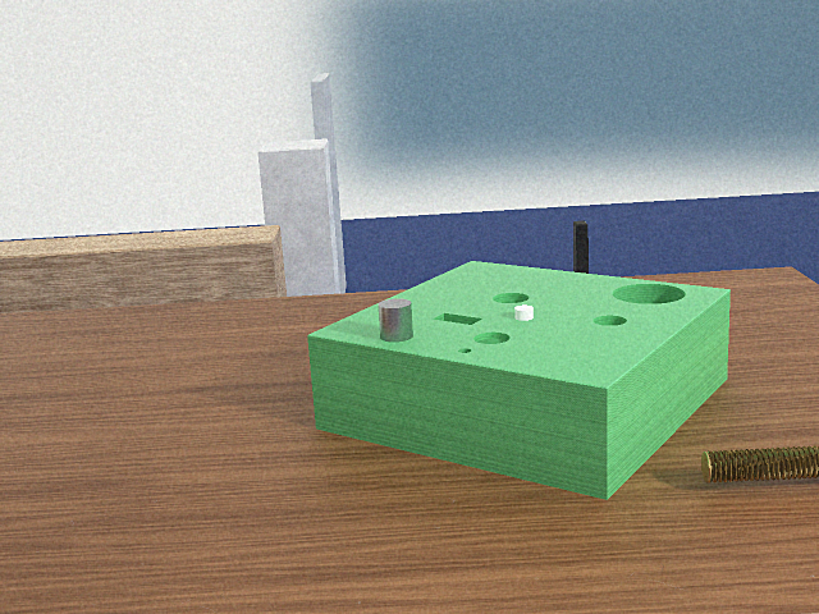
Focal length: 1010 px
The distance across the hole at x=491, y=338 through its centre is 20 mm.
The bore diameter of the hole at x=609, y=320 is 19 mm.
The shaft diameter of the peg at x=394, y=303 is 19 mm.
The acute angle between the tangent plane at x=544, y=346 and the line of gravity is 90°.
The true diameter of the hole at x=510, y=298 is 23 mm.
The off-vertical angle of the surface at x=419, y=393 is 0°.
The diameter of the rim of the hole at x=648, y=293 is 44 mm.
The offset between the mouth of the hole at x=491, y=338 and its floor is 4 mm.
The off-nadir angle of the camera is 73°.
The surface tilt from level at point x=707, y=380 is 90°.
